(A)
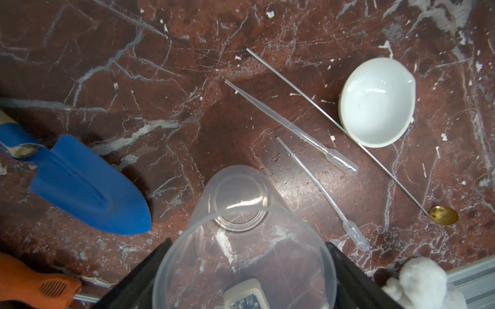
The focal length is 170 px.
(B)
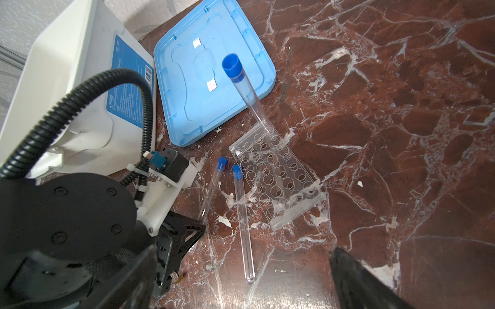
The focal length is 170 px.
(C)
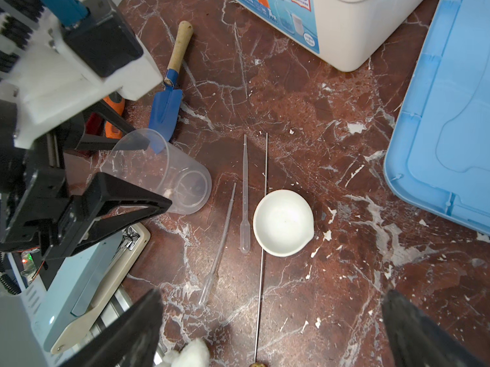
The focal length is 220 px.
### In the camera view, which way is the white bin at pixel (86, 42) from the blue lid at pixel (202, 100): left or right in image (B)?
Left

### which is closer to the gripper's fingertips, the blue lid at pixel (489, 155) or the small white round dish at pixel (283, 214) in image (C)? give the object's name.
The small white round dish

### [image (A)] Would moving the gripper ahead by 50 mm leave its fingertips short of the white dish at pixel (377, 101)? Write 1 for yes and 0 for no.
1

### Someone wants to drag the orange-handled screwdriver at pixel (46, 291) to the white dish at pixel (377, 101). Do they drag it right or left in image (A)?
Right

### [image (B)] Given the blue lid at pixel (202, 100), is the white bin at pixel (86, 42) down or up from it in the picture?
Up

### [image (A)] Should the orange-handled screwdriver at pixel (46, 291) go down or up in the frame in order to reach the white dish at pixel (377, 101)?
Up

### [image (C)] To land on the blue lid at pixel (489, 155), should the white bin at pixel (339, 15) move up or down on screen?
Down

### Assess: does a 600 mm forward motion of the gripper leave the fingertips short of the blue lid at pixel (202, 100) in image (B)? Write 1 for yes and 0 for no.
0

